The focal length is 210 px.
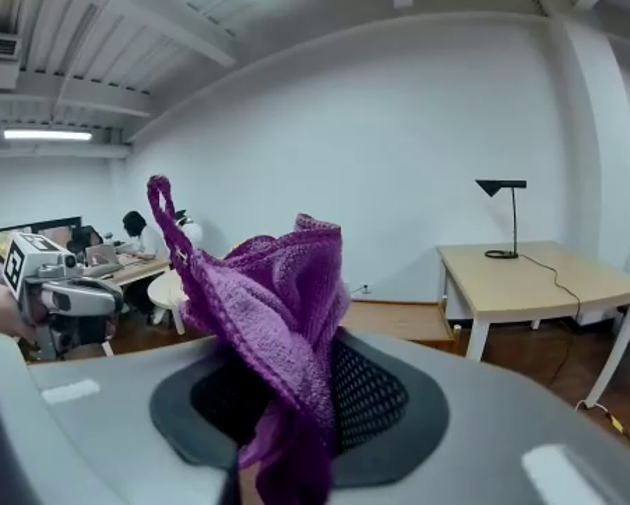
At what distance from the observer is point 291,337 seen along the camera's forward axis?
8.8 cm

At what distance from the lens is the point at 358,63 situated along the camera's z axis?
1240 millimetres

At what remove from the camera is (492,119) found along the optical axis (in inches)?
42.27

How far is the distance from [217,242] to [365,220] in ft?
4.959

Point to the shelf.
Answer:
(400,322)

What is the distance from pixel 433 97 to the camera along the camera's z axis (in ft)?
3.843

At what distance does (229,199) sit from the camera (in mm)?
1897

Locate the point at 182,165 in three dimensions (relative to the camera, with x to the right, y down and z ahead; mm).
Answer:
(-1516, -953, 2009)

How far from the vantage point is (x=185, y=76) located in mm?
1659

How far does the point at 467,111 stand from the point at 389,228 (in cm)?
106.7

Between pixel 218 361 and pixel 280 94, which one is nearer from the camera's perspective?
pixel 218 361

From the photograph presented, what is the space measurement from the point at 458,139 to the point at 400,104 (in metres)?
0.500

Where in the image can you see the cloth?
(282, 322)

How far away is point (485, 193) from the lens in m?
1.235

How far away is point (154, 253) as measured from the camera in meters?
1.595

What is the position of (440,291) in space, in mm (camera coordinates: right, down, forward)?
(973, 322, 1510)

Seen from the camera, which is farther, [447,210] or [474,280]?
[447,210]

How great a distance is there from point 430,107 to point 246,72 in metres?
1.666

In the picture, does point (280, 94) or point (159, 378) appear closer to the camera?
point (159, 378)
